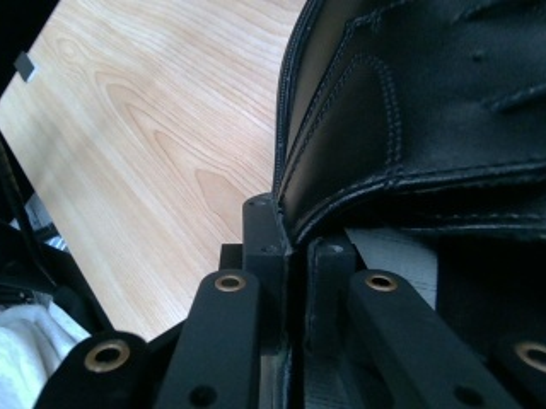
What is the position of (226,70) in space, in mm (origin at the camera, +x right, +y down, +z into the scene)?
(-35, -98, 269)

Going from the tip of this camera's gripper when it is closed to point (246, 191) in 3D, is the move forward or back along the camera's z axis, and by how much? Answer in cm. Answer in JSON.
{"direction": "forward", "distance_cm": 12.5}

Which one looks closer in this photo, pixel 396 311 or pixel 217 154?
pixel 396 311

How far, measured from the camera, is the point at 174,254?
9.92 inches

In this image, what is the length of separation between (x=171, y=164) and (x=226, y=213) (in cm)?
6.6

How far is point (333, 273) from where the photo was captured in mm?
80

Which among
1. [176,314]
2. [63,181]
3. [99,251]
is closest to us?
[176,314]

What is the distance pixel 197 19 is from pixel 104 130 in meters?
0.123

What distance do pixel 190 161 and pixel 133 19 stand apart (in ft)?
0.566

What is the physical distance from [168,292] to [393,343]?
0.699ft

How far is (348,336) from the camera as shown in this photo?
0.076 metres

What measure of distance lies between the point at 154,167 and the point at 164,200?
0.099 feet

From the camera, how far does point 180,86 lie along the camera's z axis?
287 millimetres

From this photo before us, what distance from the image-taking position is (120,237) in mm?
280

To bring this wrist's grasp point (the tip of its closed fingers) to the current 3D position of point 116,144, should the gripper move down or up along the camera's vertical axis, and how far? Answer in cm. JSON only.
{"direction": "up", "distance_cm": 5.8}

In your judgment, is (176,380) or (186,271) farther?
(186,271)

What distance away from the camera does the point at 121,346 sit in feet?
0.190

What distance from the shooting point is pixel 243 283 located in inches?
2.89

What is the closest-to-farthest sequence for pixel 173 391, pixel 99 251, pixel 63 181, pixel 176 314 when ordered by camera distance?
pixel 173 391 → pixel 176 314 → pixel 99 251 → pixel 63 181

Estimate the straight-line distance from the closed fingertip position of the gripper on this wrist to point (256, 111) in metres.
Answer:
0.152

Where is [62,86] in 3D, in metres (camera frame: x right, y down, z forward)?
(-0.216, -0.122, 0.366)

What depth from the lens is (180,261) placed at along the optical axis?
9.79 inches

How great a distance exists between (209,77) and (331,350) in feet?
0.785

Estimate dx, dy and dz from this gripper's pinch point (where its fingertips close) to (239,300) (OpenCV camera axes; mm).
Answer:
(-9, 11, -45)

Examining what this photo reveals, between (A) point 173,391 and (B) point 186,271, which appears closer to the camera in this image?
(A) point 173,391

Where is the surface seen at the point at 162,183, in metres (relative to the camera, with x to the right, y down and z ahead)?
(-0.082, -0.016, 0.272)

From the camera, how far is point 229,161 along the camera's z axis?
0.249 meters
